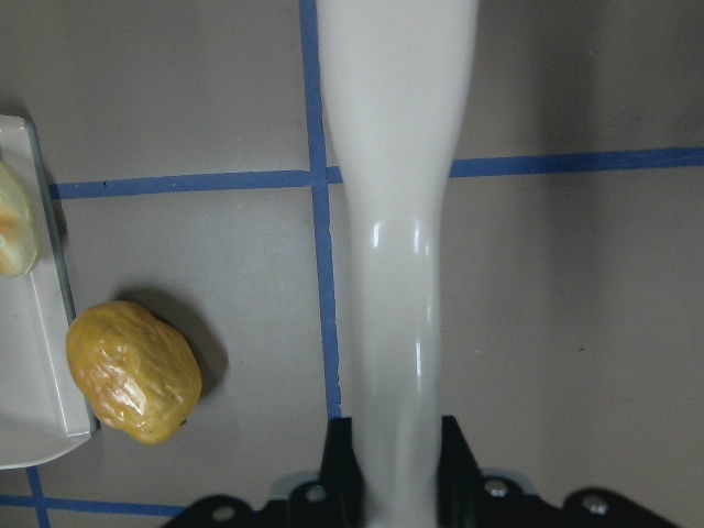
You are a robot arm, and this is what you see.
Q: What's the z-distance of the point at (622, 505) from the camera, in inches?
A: 4.1
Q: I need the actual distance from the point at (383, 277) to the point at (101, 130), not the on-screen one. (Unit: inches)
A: 10.1
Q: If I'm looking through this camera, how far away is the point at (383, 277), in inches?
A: 5.2
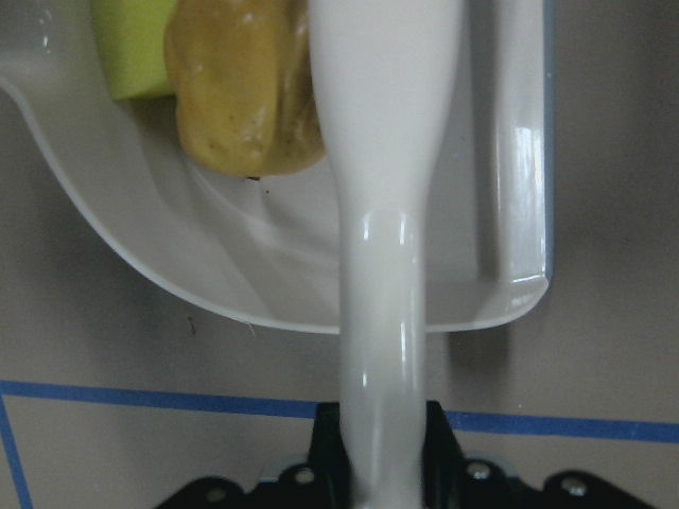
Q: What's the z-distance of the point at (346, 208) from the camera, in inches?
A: 5.3
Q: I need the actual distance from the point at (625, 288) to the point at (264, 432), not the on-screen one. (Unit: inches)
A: 7.0
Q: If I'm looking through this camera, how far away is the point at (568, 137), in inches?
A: 7.2
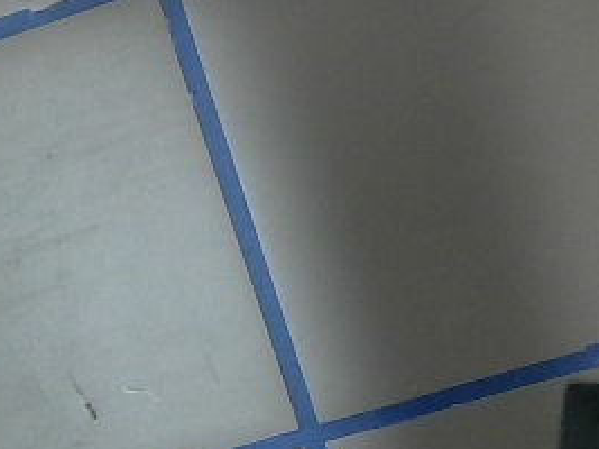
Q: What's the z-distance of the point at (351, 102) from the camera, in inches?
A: 19.0
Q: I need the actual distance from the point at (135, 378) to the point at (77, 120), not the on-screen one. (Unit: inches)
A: 5.1
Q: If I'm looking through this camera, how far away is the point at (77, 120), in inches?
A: 18.9
